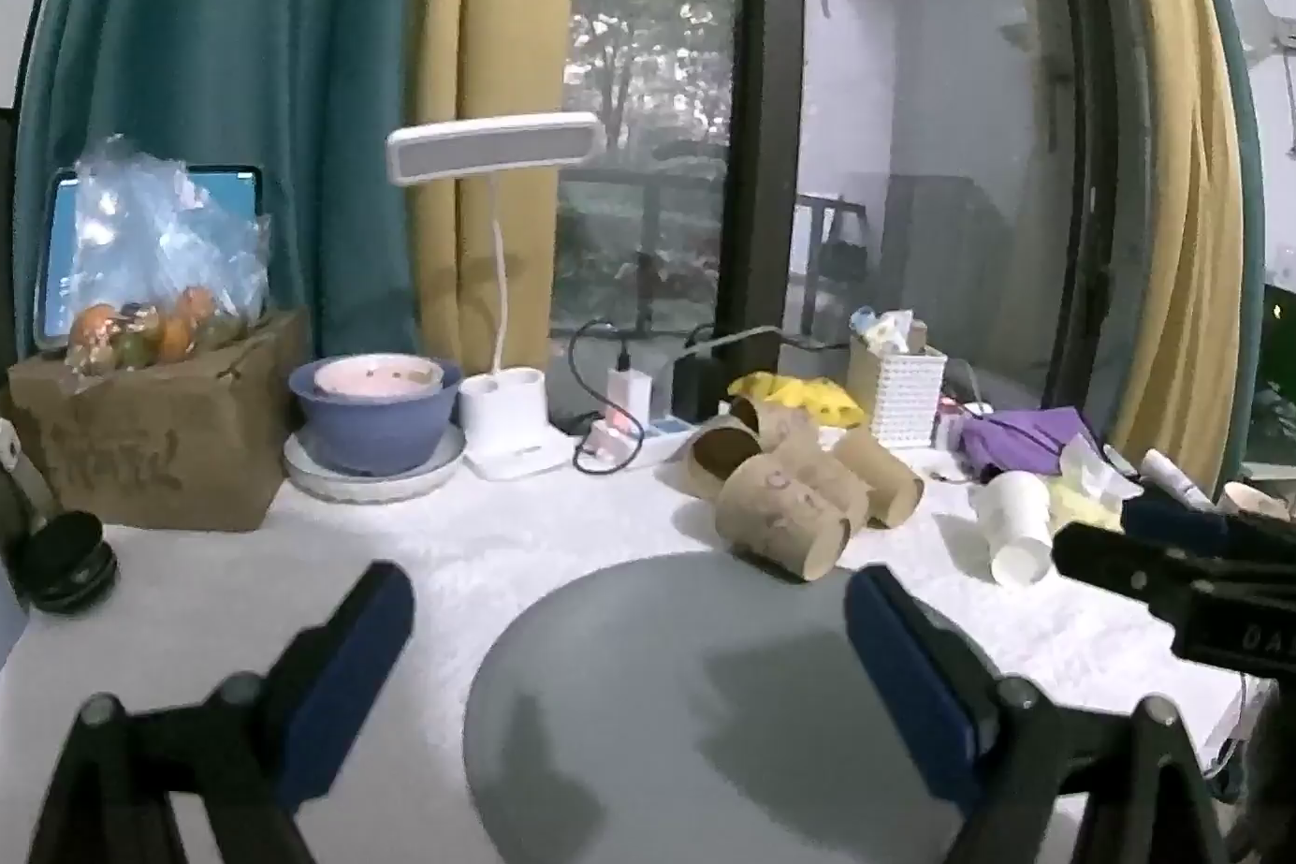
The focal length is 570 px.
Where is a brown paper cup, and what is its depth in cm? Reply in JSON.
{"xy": [770, 518], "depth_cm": 38.6}
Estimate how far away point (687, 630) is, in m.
0.335
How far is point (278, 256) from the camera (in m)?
0.500
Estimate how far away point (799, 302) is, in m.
0.776
